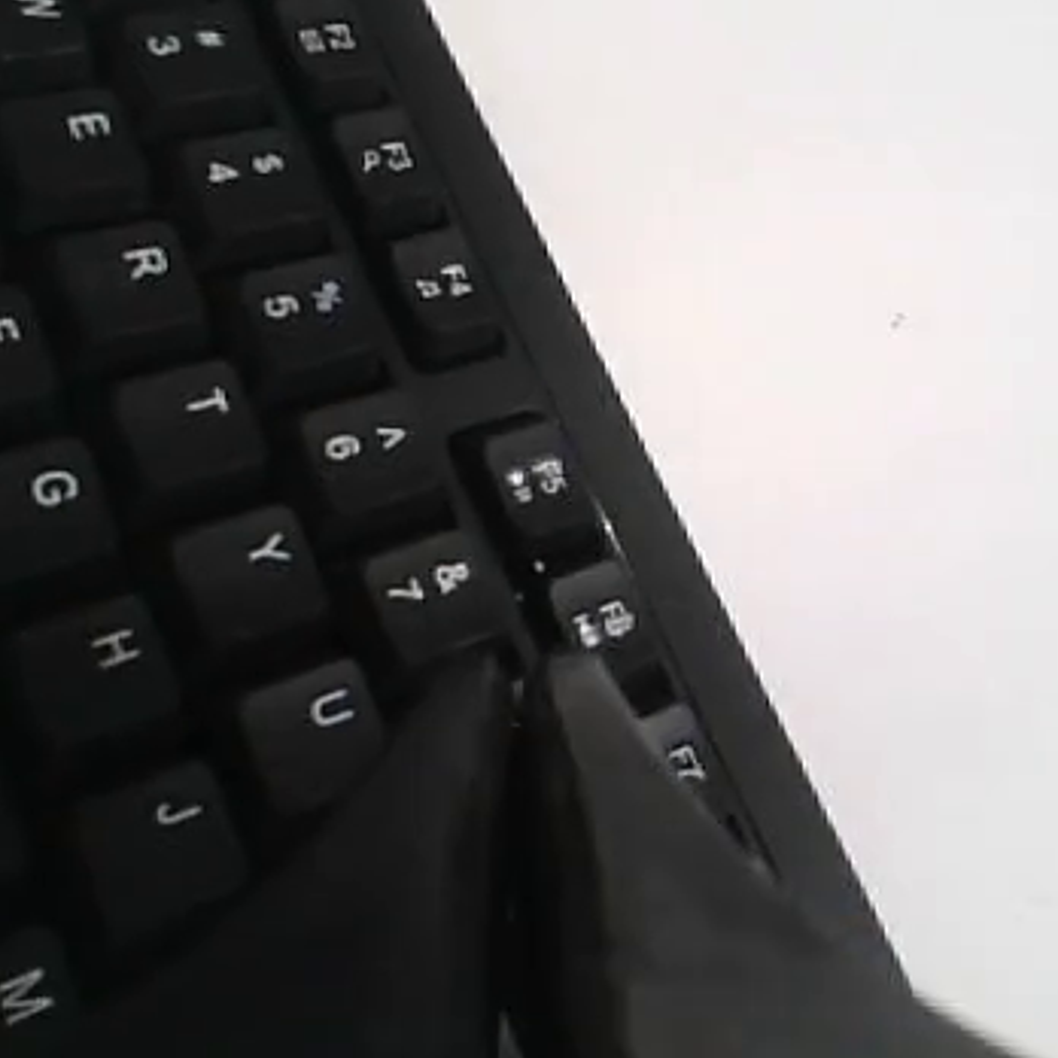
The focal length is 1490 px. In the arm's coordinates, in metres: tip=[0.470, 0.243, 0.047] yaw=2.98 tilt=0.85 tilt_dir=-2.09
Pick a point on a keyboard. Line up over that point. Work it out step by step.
Keyboard: at (68, 378)
Going straight down, the gripper lands at: (290, 920)
Offset right in the picture: about -0.035 m
Offset up in the picture: about 0.054 m
Picture right, in the arm's axes = (cos(yaw), sin(yaw)) = (cos(2.98), sin(2.98)) = (-0.987, 0.161)
Picture up, in the arm's axes = (-sin(yaw), cos(yaw)) = (-0.161, -0.987)
Move = offset right * picture right + offset up * picture up = -0.035 * (-0.987, 0.161) + 0.054 * (-0.161, -0.987) = (0.026, -0.059) m
Goal = tip + move = (0.470, 0.243) + (0.026, -0.059) = (0.496, 0.184) m
Length of the move = sqrt(0.026^2 + (-0.059)^2) = 0.064 m
Lined up to begin with (within 0.02 m)? 0.064 >= 0.02, so no
